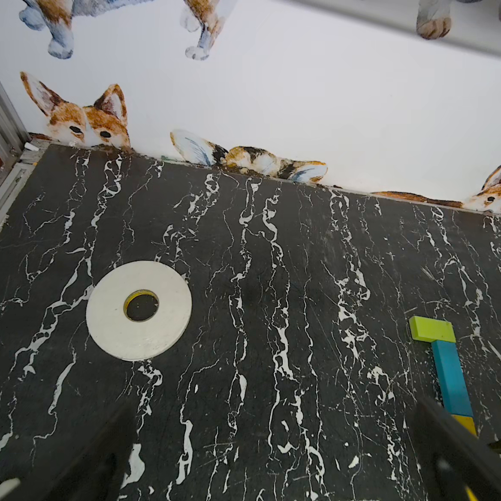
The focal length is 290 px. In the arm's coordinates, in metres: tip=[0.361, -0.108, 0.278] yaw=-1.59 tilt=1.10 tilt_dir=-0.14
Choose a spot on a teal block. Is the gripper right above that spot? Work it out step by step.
Teal block: at (448, 361)
Where the gripper would land: (218, 453)
Offset right in the picture ≈ 0.296 m
Offset up in the picture ≈ 0.097 m
Picture right, in the arm's axes = (cos(yaw), sin(yaw)) = (cos(-1.59), sin(-1.59)) = (-0.019, -1.000)
Picture up, in the arm's axes = (-sin(yaw), cos(yaw)) = (1.000, -0.019)
Move = offset right × picture right + offset up × picture up = 0.296 × (-0.019, -1.000) + 0.097 × (1.000, -0.019) = (0.091, -0.298) m
Goal = tip + move = (0.361, -0.108) + (0.091, -0.298) = (0.452, -0.406) m
Length of the move = √(0.091² + (-0.298)²) = 0.312 m
Lined up (within 0.02 m)? 0.312 ≥ 0.02, so no
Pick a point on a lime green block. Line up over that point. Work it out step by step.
Lime green block: at (430, 329)
Where the gripper would land: (218, 453)
Offset right in the picture ≈ 0.286 m
Offset up in the picture ≈ 0.140 m
Picture right, in the arm's axes = (cos(yaw), sin(yaw)) = (cos(-1.59), sin(-1.59)) = (-0.019, -1.000)
Picture up, in the arm's axes = (-sin(yaw), cos(yaw)) = (1.000, -0.019)
Move = offset right × picture right + offset up × picture up = 0.286 × (-0.019, -1.000) + 0.140 × (1.000, -0.019) = (0.135, -0.289) m
Goal = tip + move = (0.361, -0.108) + (0.135, -0.289) = (0.496, -0.397) m
Length of the move = √(0.135² + (-0.289)²) = 0.319 m
Lined up before the move (within 0.02 m)? 0.319 ≥ 0.02, so no
